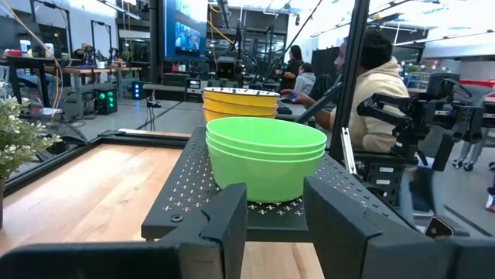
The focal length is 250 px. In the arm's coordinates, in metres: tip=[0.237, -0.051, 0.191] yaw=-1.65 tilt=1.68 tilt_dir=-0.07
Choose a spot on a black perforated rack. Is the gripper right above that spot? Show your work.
Black perforated rack: at (275, 219)
Where the gripper would land: below the picture
Error right in the picture ≈ 0.019 m
Error up in the picture ≈ 0.086 m
Picture right, in the arm's axes = (cos(yaw), sin(yaw)) = (cos(-1.65), sin(-1.65)) = (-0.079, -0.997)
Picture up, in the arm's axes = (-sin(yaw), cos(yaw)) = (0.997, -0.079)
Move = error right · picture right + error up · picture up = 0.019 · (-0.079, -0.997) + 0.086 · (0.997, -0.079) = (0.084, -0.026) m
Goal = tip + move = (0.237, -0.051) + (0.084, -0.026) = (0.321, -0.077) m
Distance to move = √(0.084² + (-0.026)²) = 0.088 m
Lined up (within 0.02 m)? 0.088 ≥ 0.02, so no
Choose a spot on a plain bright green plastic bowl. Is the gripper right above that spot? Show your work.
Plain bright green plastic bowl: at (237, 151)
Where the gripper would land: below the picture
Error right in the picture ≈ -0.018 m
Error up in the picture ≈ 0.101 m
Picture right, in the arm's axes = (cos(yaw), sin(yaw)) = (cos(-1.65), sin(-1.65)) = (-0.079, -0.997)
Picture up, in the arm's axes = (-sin(yaw), cos(yaw)) = (0.997, -0.079)
Move = error right · picture right + error up · picture up = -0.018 · (-0.079, -0.997) + 0.101 · (0.997, -0.079) = (0.102, 0.010) m
Goal = tip + move = (0.237, -0.051) + (0.102, 0.010) = (0.339, -0.041) m
Distance to move = √(0.102² + 0.010²) = 0.102 m
Lined up (within 0.02 m)? 0.102 ≥ 0.02, so no
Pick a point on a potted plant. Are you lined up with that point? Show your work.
Potted plant: at (23, 140)
Where the gripper would land: below the picture
Error right in the picture ≈ -0.301 m
Error up in the picture ≈ 0.213 m
Picture right, in the arm's axes = (cos(yaw), sin(yaw)) = (cos(-1.65), sin(-1.65)) = (-0.079, -0.997)
Picture up, in the arm's axes = (-sin(yaw), cos(yaw)) = (0.997, -0.079)
Move = error right · picture right + error up · picture up = -0.301 · (-0.079, -0.997) + 0.213 · (0.997, -0.079) = (0.236, 0.283) m
Goal = tip + move = (0.237, -0.051) + (0.236, 0.283) = (0.473, 0.232) m
Distance to move = √(0.236² + 0.283²) = 0.368 m
Lined up (within 0.02 m)? 0.368 ≥ 0.02, so no
